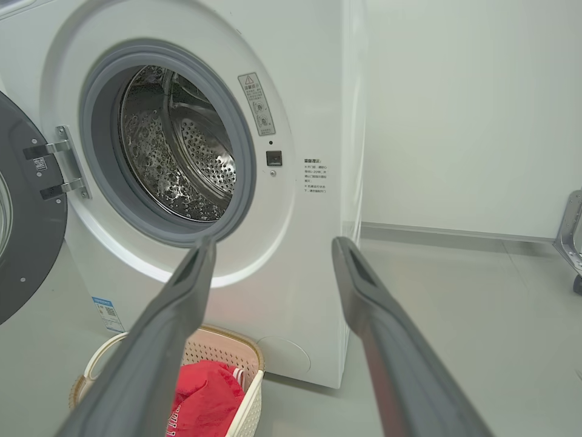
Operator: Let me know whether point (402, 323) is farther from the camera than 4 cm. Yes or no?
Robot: Yes
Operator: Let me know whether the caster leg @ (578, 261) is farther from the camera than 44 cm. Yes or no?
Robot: Yes
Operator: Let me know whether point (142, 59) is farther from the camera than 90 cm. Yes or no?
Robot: No
